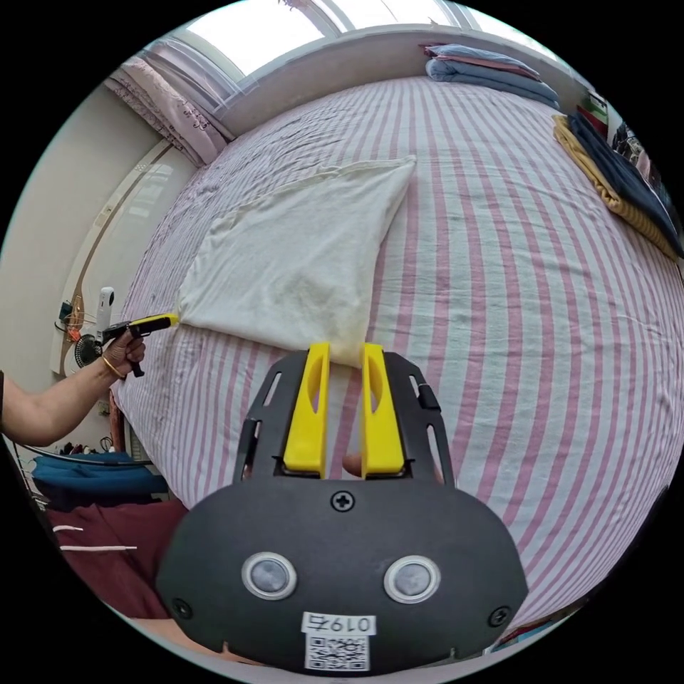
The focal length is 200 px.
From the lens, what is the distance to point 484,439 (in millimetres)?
132

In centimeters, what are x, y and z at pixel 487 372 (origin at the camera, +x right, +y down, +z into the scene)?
(12.2, 2.2, 14.4)

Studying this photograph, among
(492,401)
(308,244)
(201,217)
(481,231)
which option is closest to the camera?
(492,401)

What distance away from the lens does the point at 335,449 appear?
182mm

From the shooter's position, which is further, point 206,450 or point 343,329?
point 206,450

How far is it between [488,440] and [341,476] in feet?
0.456

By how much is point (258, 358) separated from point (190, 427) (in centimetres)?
24.0

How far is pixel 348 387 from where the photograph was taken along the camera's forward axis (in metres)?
0.192

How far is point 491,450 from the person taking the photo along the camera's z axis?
0.417ft

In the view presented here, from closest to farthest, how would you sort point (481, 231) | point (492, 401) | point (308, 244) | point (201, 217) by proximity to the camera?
1. point (492, 401)
2. point (481, 231)
3. point (308, 244)
4. point (201, 217)

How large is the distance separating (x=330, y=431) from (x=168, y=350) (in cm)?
50.1

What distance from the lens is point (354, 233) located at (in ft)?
0.692

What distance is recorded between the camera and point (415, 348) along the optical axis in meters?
0.177

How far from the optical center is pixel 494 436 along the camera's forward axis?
129 mm

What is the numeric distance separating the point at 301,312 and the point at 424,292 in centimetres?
13.1

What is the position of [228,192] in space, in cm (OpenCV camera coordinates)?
(-40.3, -53.4, 49.8)

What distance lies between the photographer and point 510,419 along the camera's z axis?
126 mm

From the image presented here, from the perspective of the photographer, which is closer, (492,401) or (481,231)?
(492,401)

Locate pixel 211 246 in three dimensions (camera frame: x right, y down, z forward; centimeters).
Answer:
(-33.9, -25.4, 40.3)

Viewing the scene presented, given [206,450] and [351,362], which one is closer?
[351,362]

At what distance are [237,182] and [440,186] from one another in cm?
67.7

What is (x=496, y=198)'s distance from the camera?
6.45 inches

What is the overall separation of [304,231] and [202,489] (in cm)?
47.1
